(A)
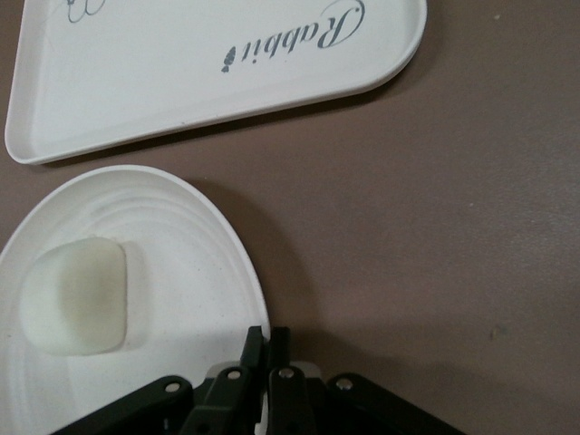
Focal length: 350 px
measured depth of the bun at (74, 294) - 172 millimeters.
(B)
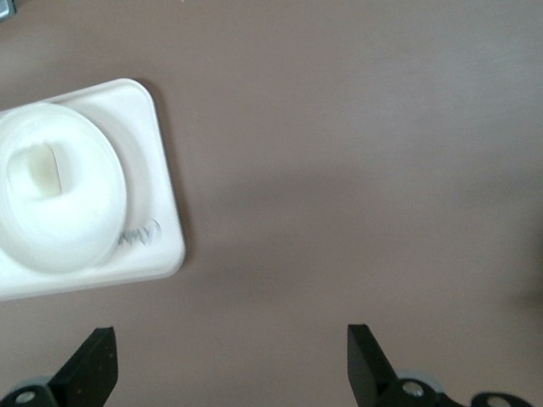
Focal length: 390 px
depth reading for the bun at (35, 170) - 449 millimeters.
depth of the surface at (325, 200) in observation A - 174 millimeters.
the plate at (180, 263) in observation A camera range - 190 millimeters.
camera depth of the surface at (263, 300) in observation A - 158 millimeters.
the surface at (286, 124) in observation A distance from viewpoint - 189 millimeters.
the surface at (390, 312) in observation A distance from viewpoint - 153 millimeters.
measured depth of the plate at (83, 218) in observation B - 447 millimeters.
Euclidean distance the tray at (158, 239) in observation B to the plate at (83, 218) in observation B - 97 millimeters.
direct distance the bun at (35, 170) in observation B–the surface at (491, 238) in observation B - 496 millimeters.
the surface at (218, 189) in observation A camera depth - 196 millimeters.
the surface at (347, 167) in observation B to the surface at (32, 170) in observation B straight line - 361 millimeters.
